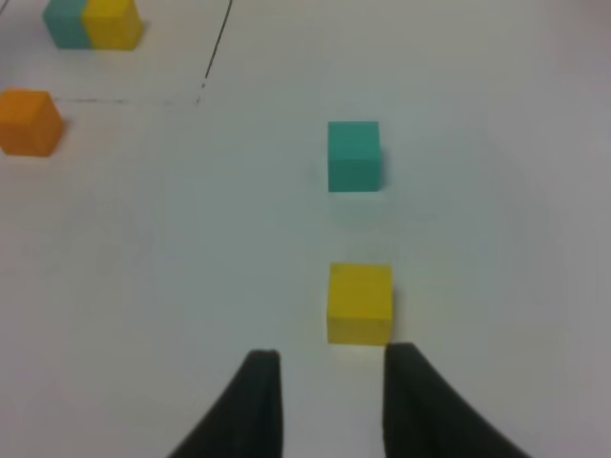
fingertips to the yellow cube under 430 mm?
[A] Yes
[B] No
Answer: [A] Yes
